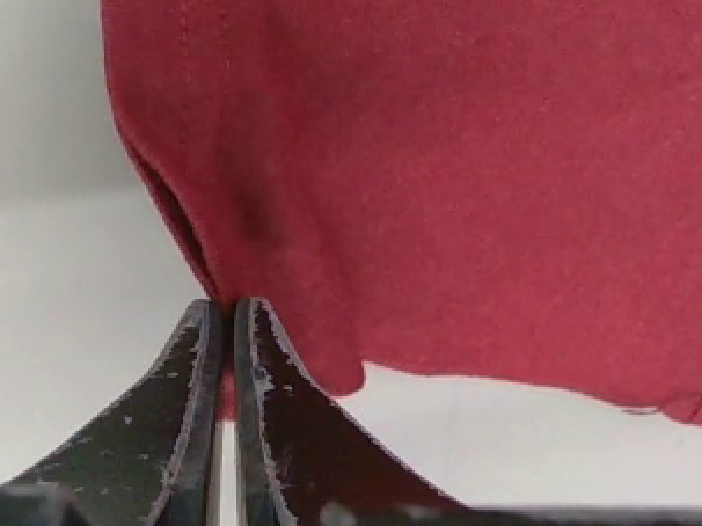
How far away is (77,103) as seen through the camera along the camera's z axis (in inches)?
6.09

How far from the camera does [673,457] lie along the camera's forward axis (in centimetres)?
28.4

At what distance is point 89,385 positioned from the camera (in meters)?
0.196

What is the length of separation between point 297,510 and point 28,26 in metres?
0.105

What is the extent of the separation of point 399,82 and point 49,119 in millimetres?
64

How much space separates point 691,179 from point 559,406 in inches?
2.95

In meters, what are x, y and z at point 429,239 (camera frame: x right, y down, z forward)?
(0.016, -0.005, 0.195)

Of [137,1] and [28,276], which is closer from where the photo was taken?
[137,1]

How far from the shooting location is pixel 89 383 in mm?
196

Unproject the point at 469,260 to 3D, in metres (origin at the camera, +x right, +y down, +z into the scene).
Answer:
(0.025, -0.001, 0.202)

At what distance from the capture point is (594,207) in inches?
8.02

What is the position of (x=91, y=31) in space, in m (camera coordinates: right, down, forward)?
(-0.044, -0.039, 0.147)

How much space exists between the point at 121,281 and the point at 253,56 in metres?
0.056

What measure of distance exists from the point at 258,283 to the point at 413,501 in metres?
0.101

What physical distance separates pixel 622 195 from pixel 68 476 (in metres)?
0.154

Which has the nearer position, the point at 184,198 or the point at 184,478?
the point at 184,478

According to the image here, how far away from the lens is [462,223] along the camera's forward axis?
0.195m

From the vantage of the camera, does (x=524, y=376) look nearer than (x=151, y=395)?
No

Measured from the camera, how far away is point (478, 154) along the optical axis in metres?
0.185

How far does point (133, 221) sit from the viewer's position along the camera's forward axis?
17.4 cm

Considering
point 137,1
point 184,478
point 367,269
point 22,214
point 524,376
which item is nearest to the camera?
point 184,478

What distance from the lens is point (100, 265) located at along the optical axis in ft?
0.583

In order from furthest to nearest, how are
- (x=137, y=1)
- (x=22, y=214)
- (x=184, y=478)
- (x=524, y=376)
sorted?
(x=524, y=376), (x=22, y=214), (x=137, y=1), (x=184, y=478)
